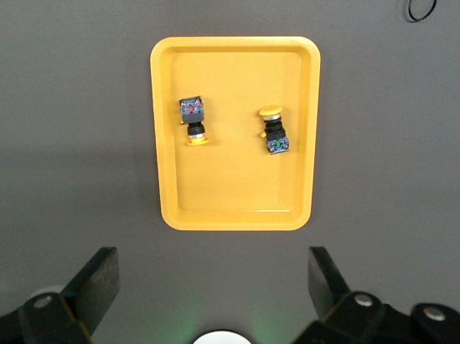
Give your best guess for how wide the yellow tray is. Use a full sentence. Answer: The width across the yellow tray works out to 263 millimetres.
